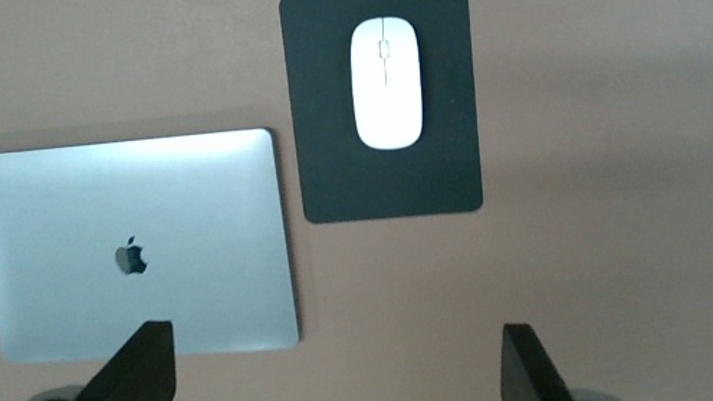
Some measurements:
remaining gripper advance to the silver laptop (inches) = 14.1
gripper translation to the white mouse (inches; use signs: + is right and up and forward) = [0.8, 4.4, 12.5]
L/R offset from the fingertips to the silver laptop (inches; count right as positive) = -9.8
